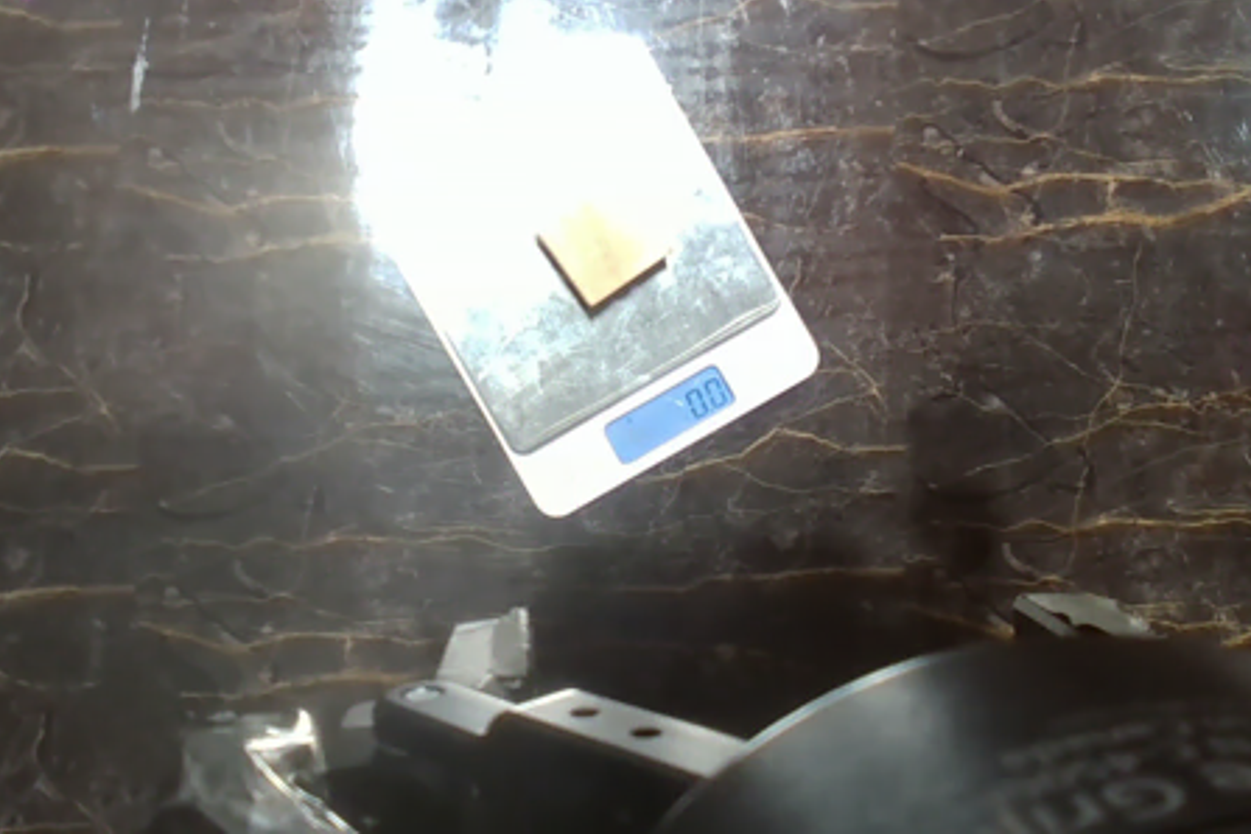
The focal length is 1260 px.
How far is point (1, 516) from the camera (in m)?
0.426
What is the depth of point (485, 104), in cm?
42.1
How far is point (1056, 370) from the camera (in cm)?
42.2
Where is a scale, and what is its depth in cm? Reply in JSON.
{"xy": [521, 124], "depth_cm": 42.0}
